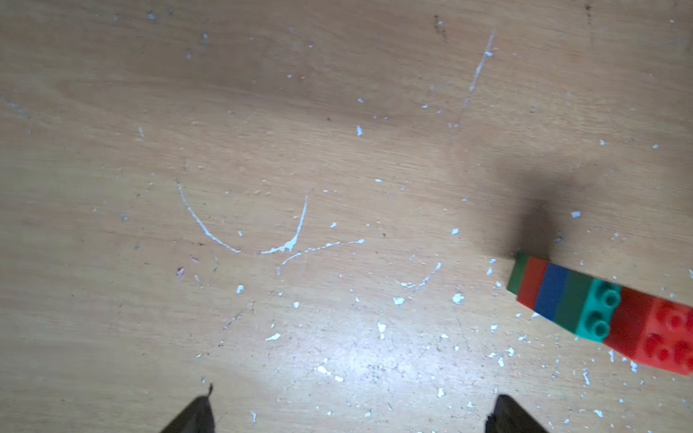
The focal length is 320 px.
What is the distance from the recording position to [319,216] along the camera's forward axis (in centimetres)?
25.2

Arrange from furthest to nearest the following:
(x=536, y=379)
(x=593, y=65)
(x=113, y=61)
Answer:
1. (x=536, y=379)
2. (x=593, y=65)
3. (x=113, y=61)

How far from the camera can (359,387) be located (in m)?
0.269

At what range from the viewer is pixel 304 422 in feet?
0.878

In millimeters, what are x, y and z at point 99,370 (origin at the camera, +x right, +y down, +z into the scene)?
(-199, 116, 250)

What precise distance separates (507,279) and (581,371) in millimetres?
110

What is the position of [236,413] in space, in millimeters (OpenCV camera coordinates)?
(-93, 155, 262)

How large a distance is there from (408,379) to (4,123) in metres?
0.359

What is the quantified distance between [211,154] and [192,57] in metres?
0.065

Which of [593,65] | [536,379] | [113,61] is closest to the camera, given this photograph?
[113,61]

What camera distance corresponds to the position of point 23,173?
0.759ft

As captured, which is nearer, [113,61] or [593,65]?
[113,61]

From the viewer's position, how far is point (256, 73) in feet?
0.784

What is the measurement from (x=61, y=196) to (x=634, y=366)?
1.625ft

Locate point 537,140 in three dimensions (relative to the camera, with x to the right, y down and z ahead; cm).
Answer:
(15.3, -5.7, 26.1)

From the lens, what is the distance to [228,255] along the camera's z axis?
0.249m

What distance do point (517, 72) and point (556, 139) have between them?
0.195 ft

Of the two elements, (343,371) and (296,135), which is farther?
(343,371)

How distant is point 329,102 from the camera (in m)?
0.245

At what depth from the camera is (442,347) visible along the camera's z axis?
271 millimetres

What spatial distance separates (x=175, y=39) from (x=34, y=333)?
0.237 metres

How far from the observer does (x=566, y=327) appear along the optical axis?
182mm
